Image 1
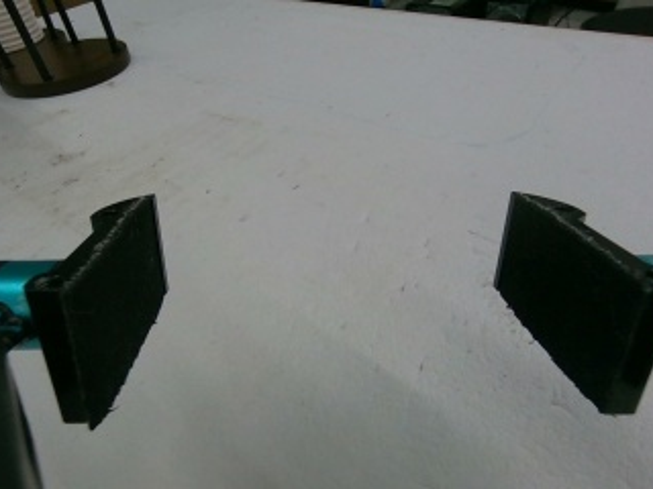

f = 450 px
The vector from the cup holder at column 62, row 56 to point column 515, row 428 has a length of 17.0 in.
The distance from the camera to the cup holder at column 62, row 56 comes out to 14.6 in.
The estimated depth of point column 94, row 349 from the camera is 2.8 in.
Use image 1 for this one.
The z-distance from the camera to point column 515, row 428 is 5.0 in.
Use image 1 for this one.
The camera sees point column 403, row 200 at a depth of 8.1 in.
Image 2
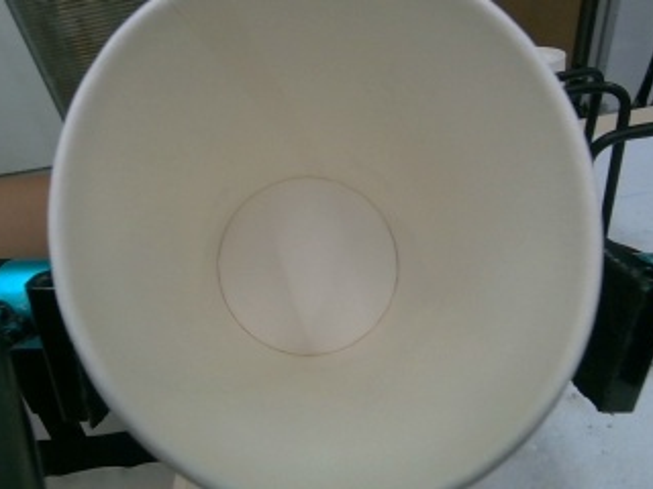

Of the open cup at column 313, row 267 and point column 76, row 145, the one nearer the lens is point column 76, row 145.
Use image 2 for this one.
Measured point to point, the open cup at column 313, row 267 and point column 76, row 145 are 2.2 in apart.
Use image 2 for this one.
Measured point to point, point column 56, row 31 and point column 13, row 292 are 86.6 in apart.
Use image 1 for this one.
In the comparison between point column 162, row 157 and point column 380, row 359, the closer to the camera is point column 380, row 359.
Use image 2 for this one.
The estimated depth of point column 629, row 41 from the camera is 68.6 in.
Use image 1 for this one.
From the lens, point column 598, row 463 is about 4.7 in away.
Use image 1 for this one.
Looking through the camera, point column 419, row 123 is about 10.2 in away.
